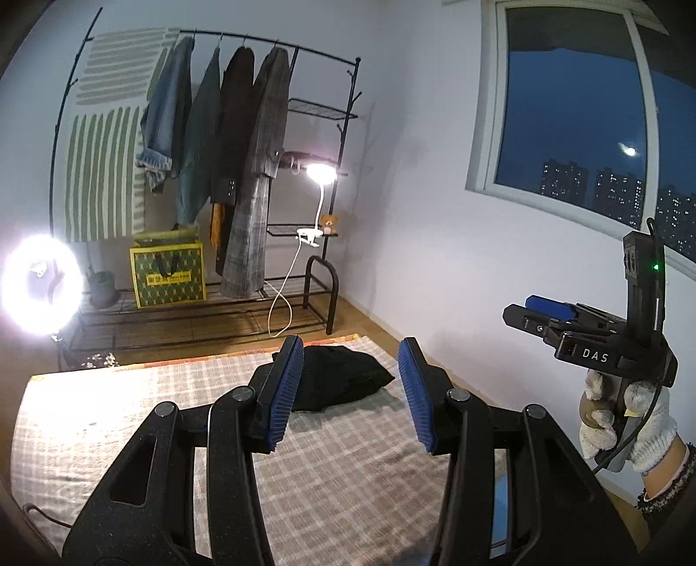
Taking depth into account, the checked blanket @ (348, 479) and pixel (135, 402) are 525 mm apart.
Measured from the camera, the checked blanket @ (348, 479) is 414 mm away.
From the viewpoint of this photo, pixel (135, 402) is 440 mm away.
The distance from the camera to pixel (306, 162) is 1178 mm.
